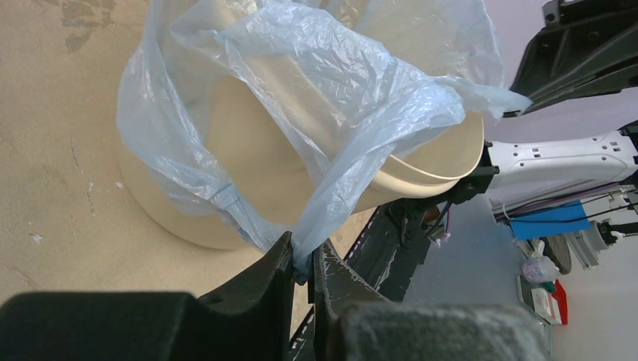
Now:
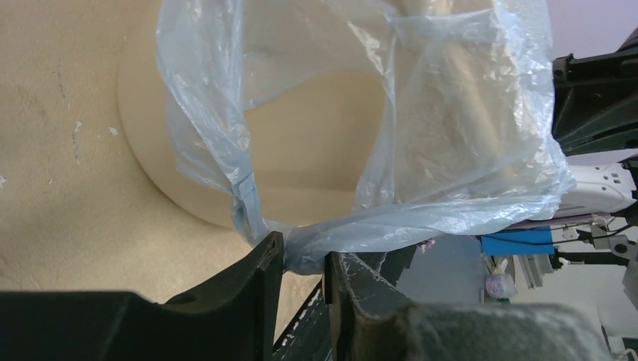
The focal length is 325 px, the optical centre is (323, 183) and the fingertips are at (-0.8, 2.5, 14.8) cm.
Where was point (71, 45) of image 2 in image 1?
[79, 124]
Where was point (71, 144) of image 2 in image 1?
[87, 201]
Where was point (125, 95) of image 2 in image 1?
[122, 156]
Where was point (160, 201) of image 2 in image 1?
[164, 236]
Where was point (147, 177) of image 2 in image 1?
[150, 218]
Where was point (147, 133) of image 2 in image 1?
[141, 183]
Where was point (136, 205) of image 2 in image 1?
[144, 242]
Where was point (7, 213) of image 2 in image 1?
[45, 262]
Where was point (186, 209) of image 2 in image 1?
[186, 239]
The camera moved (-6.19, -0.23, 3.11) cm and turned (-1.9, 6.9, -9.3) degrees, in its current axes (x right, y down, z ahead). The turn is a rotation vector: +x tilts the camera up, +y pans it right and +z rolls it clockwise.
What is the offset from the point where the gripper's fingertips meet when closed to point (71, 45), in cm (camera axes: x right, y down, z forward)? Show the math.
Same point in image 1: (79, 124)
Lens distortion: small
With the camera's turn undone = (79, 124) rotated by (1.9, -6.9, 9.3) degrees = (25, 59)
Shift in x = 25 - 71 = -46 px
Pixels from centre = 25 - 323 = -298 px
Depth = (focal length * move right - pixels from centre * move ahead) / shift = (325 * (-6.19) - (-298) * 3.11) / (-46) = (-2011.75 - (-926.78)) / (-46) = -1084.97 / (-46) = 23.6 cm
Right of the camera ~ -18.6 cm
Down from the camera ~ -10.2 cm
Offset = (right, down, depth) - fingertips = (-18.6, -10.2, 23.6) - (-0.8, 2.5, 14.8) = (-17.8, -12.7, 8.8) cm
Between the fingers? no
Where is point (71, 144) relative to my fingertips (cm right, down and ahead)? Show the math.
Same point in image 1: (87, 201)
Lens distortion: small
With the camera's turn undone = (87, 201) rotated by (1.9, -6.9, 9.3) degrees = (22, 146)
Shift in x = 22 - 71 = -49 px
Pixels from centre = 22 - 323 = -301 px
Depth = (focal length * move right - pixels from centre * move ahead) / shift = (325 * (-6.19) - (-301) * 3.11) / (-49) = (-2011.75 - (-936.11)) / (-49) = -1075.64 / (-49) = 22.0 cm
Right of the camera ~ -17.4 cm
Down from the camera ~ -2.7 cm
Offset = (right, down, depth) - fingertips = (-17.4, -2.7, 22.0) - (-0.8, 2.5, 14.8) = (-16.6, -5.2, 7.2) cm
Between the fingers? no
